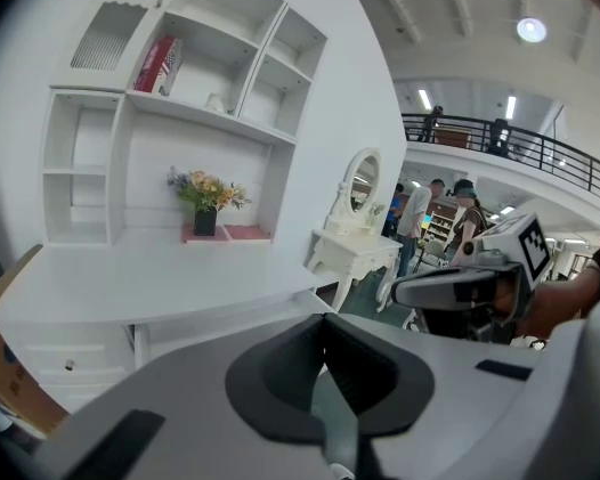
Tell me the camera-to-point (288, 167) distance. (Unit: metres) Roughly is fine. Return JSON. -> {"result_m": 0.8}
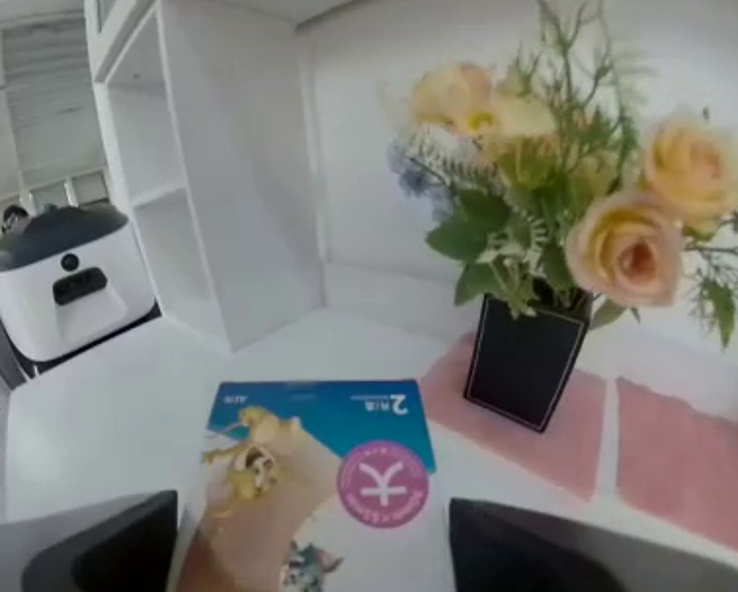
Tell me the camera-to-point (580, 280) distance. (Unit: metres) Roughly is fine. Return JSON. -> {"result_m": 0.1}
